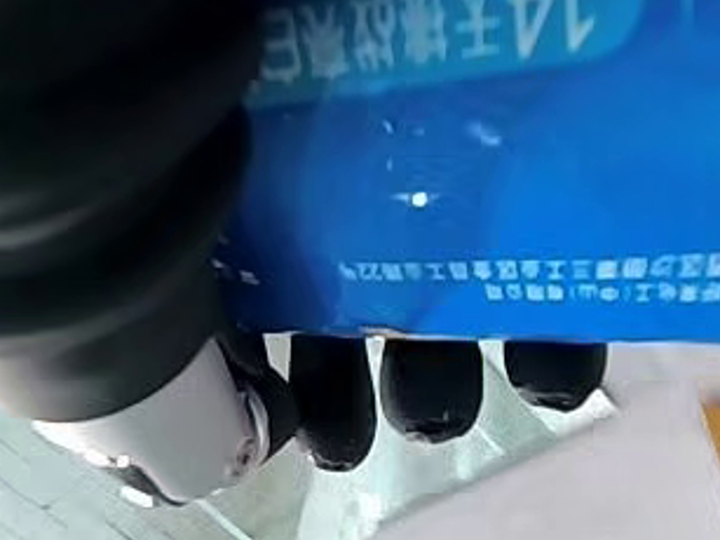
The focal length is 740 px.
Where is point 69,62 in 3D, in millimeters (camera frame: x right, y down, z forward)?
(-23, -16, 61)

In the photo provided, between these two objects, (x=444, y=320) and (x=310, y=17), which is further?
(x=444, y=320)

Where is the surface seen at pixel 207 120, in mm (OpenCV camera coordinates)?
(-15, -14, 76)

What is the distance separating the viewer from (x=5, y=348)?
80 mm

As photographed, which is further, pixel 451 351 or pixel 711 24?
pixel 451 351

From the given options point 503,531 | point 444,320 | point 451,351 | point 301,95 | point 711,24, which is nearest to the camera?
point 711,24

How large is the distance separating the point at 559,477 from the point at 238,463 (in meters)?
0.526

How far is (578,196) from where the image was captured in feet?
0.272

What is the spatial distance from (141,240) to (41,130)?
1.7 centimetres

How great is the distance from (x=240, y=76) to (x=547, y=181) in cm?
3.4

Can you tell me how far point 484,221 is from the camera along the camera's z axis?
0.093 m

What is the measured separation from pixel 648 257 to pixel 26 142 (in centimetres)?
6.5

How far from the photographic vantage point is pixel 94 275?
7.7 centimetres

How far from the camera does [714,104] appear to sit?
69mm

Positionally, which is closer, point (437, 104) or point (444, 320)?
point (437, 104)

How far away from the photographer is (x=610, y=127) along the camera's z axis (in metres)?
0.075

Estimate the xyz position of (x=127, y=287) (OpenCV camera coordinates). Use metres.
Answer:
(-0.025, 0.002, 0.079)

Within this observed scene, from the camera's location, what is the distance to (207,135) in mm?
79

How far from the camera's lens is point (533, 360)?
0.136 metres

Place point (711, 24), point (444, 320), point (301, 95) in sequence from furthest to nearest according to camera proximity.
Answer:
point (444, 320), point (301, 95), point (711, 24)

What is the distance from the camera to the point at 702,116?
7.0 cm

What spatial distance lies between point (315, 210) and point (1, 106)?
40 mm

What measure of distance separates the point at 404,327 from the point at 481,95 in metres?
0.041
